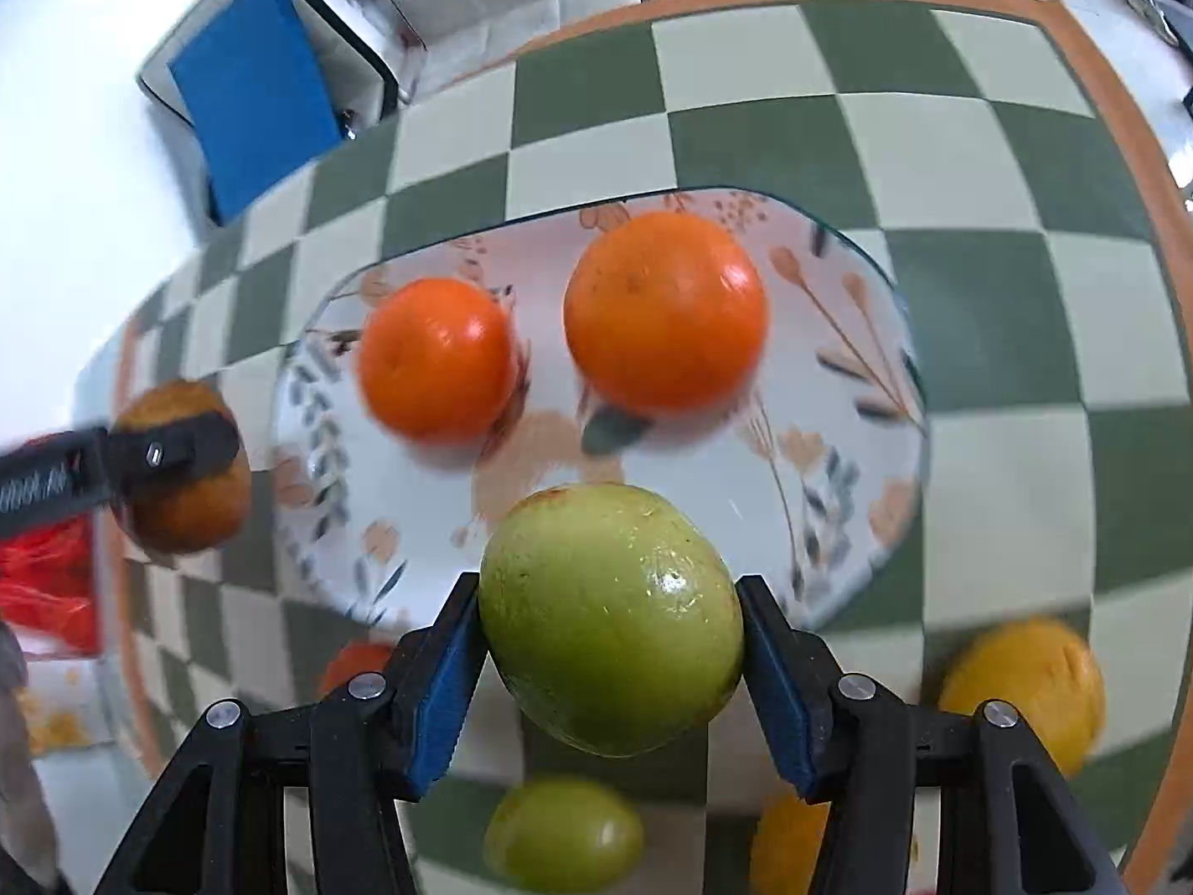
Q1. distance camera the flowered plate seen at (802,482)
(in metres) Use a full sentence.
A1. In camera coordinates, the flowered plate seen at (802,482) has a depth of 0.172 m.

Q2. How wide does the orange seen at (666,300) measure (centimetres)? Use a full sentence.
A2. Side to side, the width of the orange seen at (666,300) is about 6.2 cm.

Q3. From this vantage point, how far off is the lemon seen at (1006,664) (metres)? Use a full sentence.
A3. The lemon seen at (1006,664) lies at roughly 0.118 m from the camera.

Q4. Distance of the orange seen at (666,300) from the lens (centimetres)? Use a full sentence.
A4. The z-distance from the camera to the orange seen at (666,300) is 14.1 cm.

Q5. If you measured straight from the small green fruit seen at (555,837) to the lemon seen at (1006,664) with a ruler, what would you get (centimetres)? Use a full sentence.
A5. The small green fruit seen at (555,837) and the lemon seen at (1006,664) sit about 17.0 cm from each other.

